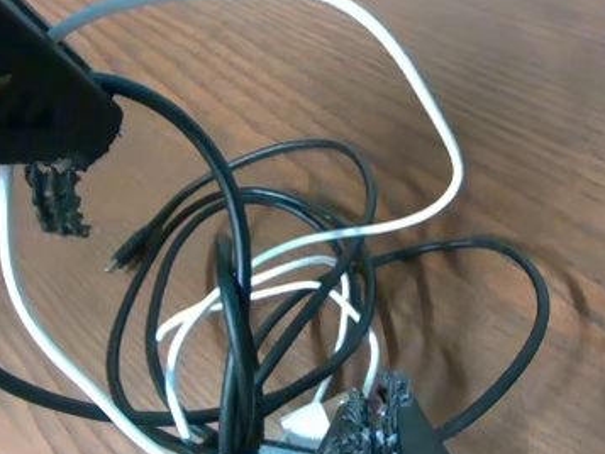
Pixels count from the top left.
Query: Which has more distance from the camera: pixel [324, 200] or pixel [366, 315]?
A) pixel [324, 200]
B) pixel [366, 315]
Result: A) pixel [324, 200]
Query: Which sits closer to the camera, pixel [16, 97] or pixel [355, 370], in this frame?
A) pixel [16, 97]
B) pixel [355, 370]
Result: A) pixel [16, 97]
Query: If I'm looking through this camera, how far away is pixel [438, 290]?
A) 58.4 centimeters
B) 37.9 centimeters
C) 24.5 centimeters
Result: C) 24.5 centimeters
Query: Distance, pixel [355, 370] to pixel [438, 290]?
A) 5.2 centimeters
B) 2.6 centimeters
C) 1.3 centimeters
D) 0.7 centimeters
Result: A) 5.2 centimeters
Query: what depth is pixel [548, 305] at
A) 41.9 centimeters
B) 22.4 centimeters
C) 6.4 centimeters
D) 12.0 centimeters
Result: B) 22.4 centimeters
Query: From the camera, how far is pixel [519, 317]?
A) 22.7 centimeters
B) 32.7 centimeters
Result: A) 22.7 centimeters
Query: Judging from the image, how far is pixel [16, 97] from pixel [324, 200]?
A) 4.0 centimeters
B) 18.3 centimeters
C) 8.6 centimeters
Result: B) 18.3 centimeters
